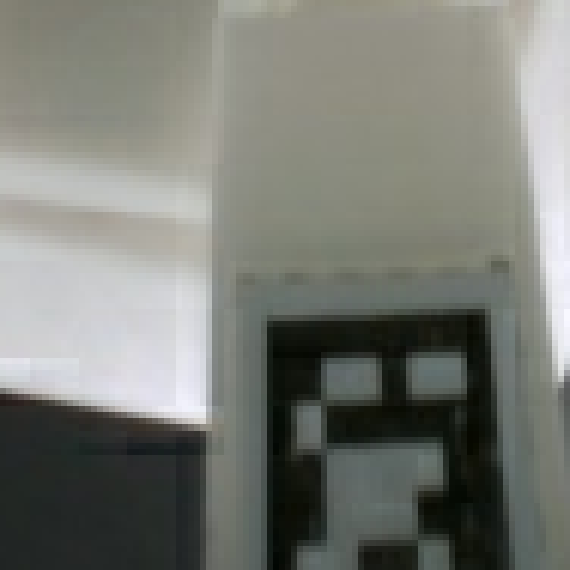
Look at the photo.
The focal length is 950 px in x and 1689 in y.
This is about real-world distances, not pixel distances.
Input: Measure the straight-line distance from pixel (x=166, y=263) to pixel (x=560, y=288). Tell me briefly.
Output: About 5.3 centimeters, straight-line.
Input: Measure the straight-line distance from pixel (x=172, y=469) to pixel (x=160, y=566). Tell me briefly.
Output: About 2.2 centimeters, straight-line.
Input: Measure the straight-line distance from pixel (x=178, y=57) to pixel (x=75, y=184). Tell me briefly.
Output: About 1.8 centimeters, straight-line.
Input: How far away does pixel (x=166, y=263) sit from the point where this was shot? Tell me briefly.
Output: Maybe 12.8 centimeters.
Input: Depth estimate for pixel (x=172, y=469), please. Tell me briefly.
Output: Maybe 20.0 centimeters.
